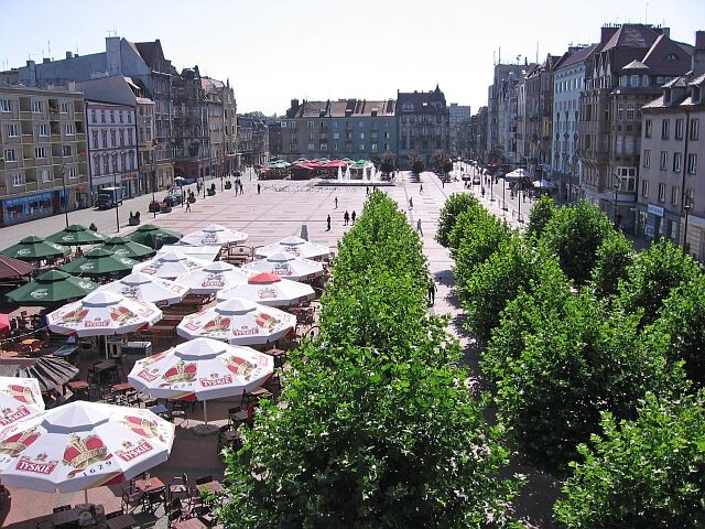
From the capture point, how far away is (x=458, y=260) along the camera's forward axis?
104 feet

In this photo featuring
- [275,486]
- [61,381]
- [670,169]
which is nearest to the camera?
[275,486]

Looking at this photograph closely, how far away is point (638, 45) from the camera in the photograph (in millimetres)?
67250

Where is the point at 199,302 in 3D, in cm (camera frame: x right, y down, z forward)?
(-692, 172, 3344)

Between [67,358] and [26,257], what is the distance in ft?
43.8

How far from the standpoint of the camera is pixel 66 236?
42.0 metres

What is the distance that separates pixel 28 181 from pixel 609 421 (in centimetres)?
6723

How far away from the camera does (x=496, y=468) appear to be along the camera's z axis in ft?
36.2

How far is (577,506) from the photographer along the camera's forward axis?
11.2 m

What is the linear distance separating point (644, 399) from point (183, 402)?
14.3 m

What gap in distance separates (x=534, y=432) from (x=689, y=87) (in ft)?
141

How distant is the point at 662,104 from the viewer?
2124 inches

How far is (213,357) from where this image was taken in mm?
20359

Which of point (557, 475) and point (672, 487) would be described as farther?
point (557, 475)

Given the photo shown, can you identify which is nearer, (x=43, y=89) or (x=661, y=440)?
(x=661, y=440)

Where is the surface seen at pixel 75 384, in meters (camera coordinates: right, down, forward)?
(-8.69, 3.75, 23.14)

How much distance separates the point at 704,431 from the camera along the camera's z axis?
10852mm

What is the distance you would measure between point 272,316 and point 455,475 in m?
15.6

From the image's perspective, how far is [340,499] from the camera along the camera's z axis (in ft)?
33.1

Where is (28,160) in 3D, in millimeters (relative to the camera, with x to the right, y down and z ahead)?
(-30159, -9677, 68562)

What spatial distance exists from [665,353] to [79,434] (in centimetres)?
1417

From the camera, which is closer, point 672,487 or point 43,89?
point 672,487

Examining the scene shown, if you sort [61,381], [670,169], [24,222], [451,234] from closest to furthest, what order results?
1. [61,381]
2. [451,234]
3. [670,169]
4. [24,222]
